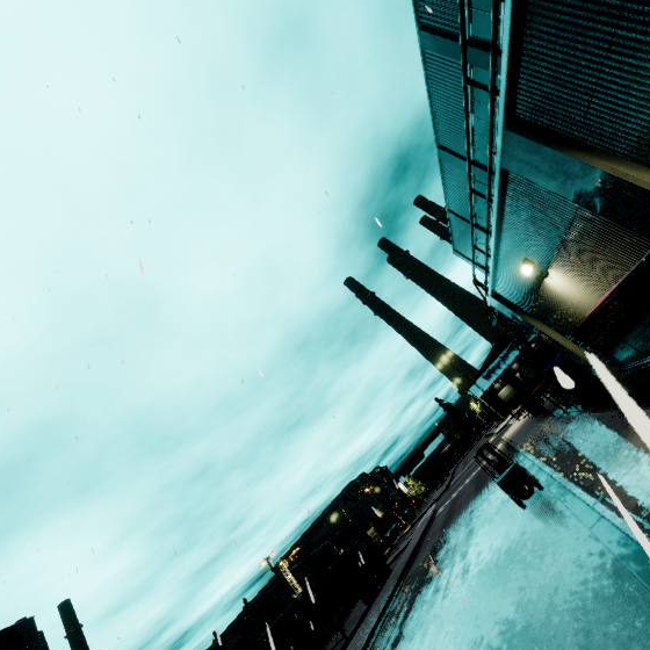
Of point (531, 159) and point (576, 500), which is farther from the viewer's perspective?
point (576, 500)

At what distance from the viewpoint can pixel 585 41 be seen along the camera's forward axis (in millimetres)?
3672

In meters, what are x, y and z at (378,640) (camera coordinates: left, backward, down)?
(-2.40, -17.11, 14.05)

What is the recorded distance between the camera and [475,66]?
1612 cm

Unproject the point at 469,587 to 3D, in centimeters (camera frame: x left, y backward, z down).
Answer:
(-448, -1185, 813)

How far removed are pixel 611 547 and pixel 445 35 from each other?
1842cm

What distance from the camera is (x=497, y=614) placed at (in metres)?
8.66

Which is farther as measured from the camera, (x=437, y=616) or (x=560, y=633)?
(x=437, y=616)

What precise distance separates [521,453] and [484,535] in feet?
25.4

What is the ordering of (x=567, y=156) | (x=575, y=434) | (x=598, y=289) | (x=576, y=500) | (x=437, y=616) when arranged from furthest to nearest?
(x=575, y=434)
(x=437, y=616)
(x=576, y=500)
(x=598, y=289)
(x=567, y=156)

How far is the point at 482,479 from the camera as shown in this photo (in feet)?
99.9

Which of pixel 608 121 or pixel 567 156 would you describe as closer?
pixel 608 121

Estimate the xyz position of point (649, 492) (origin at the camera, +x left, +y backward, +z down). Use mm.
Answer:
(-5484, -6438, 2824)

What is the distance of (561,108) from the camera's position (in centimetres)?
454

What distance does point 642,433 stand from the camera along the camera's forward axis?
0.55 meters

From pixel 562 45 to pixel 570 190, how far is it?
6.78 feet

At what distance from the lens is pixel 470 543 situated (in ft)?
53.8

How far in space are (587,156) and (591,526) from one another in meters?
7.36

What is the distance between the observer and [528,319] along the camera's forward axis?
11793mm

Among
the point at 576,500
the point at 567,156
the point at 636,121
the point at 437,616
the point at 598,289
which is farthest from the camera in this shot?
the point at 437,616

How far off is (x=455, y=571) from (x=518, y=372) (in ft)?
212

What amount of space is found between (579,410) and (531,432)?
900 cm

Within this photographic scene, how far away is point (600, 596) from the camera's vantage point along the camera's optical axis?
19.6 ft
